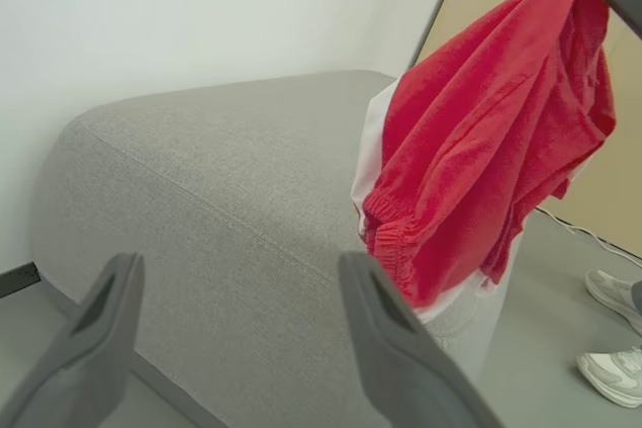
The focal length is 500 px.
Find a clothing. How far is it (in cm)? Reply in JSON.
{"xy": [500, 115], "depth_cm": 27.5}
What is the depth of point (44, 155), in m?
0.671
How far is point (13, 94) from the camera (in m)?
0.582
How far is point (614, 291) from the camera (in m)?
1.221
